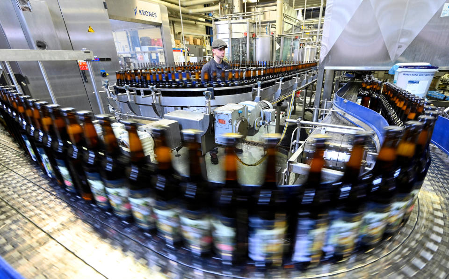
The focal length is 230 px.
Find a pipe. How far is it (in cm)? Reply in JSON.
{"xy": [323, 124], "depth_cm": 133.7}
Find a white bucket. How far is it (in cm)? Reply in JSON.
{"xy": [415, 78], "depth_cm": 167.1}
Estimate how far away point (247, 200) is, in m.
0.634
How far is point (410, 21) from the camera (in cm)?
204.8
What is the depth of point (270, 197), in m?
0.628
